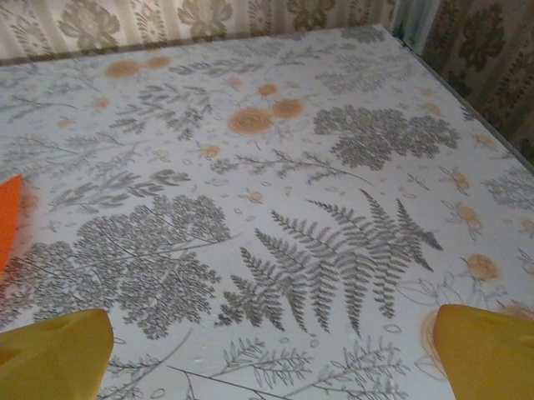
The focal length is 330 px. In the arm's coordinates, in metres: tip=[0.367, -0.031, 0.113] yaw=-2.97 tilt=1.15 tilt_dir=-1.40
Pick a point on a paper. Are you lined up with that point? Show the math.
Paper: at (10, 191)
Going straight down, the gripper lands at: (276, 393)
Offset right in the image ≈ -0.201 m
Offset up in the image ≈ 0.136 m
Image right, in the arm's axes = (cos(yaw), sin(yaw)) = (cos(-2.97), sin(-2.97)) = (-0.985, -0.171)
Image up, in the arm's axes = (-sin(yaw), cos(yaw)) = (0.171, -0.985)
Move = offset right × image right + offset up × image up = -0.201 × (-0.985, -0.171) + 0.136 × (0.171, -0.985) = (0.221, -0.100) m
New position = tip + move = (0.367, -0.031) + (0.221, -0.100) = (0.588, -0.131) m
Length of the move = √(0.221² + (-0.100)²) = 0.243 m
Lined up (within 0.02 m)? 0.243 ≥ 0.02, so no
